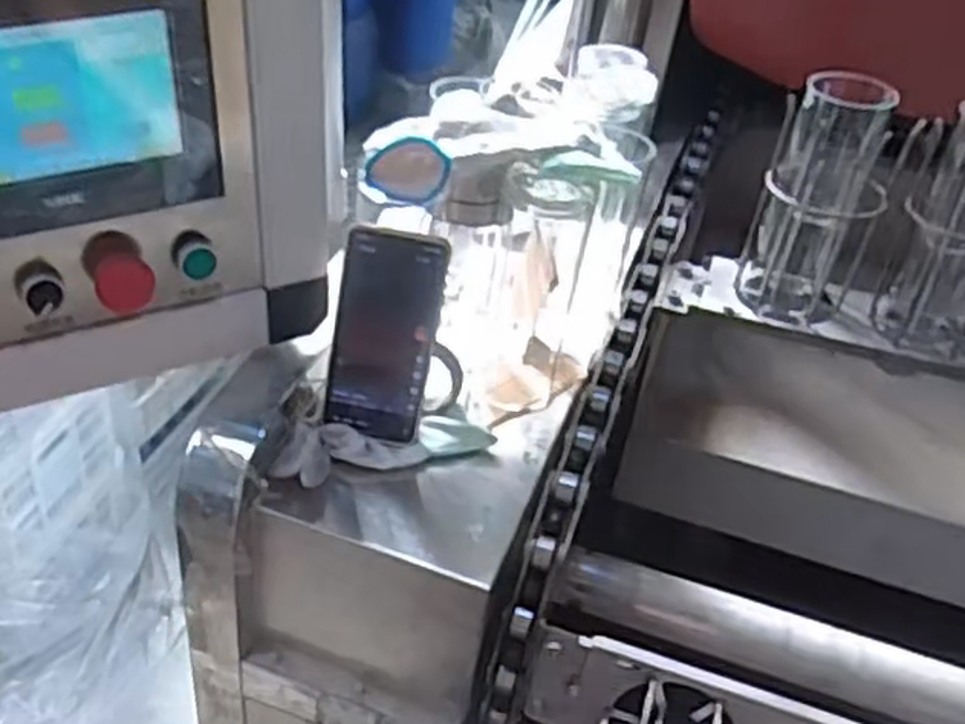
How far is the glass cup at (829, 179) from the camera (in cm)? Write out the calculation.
Edge pixels: (852, 70), (796, 322)
True size parallel to the image plane ≈ 21.1 cm
Size in pixels = √((852 - 796)² + (322 - 70)²) = 258 px
Focal length ≈ 990 px
Depth = focal length × true size / size in pixels = 990 × 21.1 / 258 = 81.0 cm
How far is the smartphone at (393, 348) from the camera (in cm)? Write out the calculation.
Edge pixels: (402, 231), (371, 439)
True size parallel to the image plane ≈ 15.8 cm
Size in pixels = √((402 - 371)² + (439 - 231)²) = 210 px
Depth = focal length × true size / size in pixels = 990 × 15.8 / 210 = 74.5 cm
